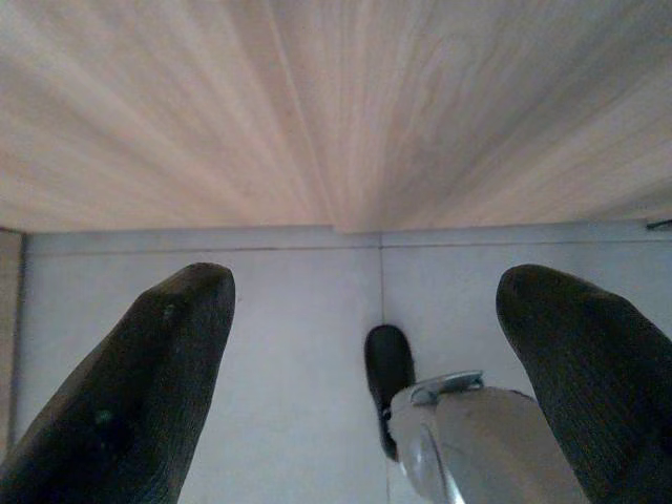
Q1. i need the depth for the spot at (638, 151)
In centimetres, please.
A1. 32.9 centimetres

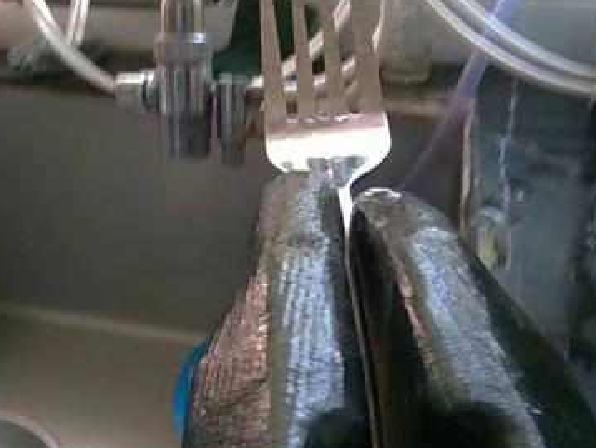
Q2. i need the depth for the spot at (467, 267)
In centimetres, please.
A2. 7.1 centimetres

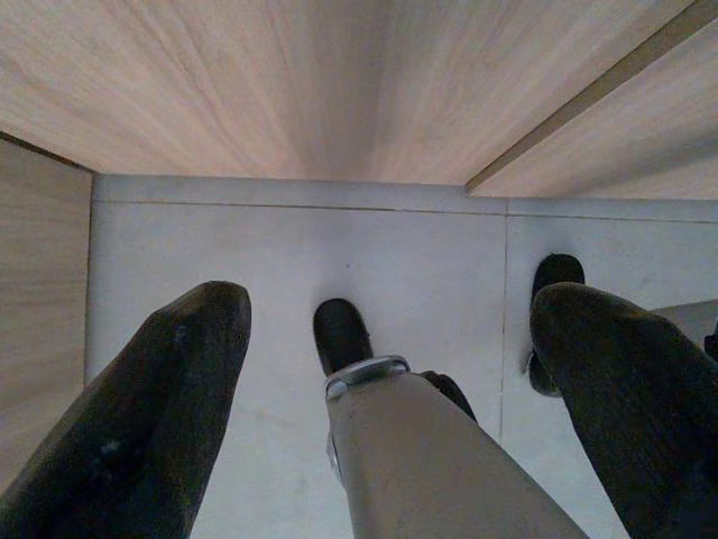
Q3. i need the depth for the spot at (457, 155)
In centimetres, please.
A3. 45.3 centimetres

